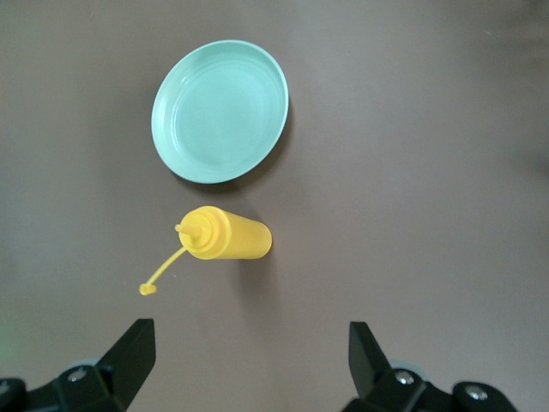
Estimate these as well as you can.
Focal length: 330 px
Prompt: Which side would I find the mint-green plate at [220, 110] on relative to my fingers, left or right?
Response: Left

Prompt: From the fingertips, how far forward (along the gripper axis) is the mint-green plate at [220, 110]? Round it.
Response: About 0.32m

